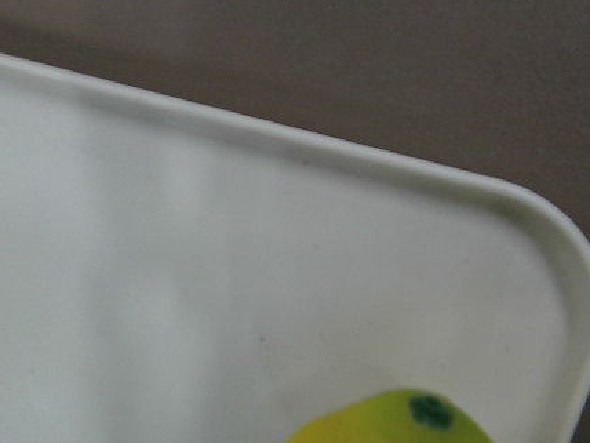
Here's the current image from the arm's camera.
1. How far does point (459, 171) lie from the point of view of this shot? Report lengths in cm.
15.4 centimetres
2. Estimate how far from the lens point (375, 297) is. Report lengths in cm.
17.4 centimetres
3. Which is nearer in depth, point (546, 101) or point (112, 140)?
Point (546, 101)
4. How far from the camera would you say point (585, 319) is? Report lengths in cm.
15.5 centimetres
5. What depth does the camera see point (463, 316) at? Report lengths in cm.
16.9 centimetres
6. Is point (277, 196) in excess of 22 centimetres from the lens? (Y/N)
N
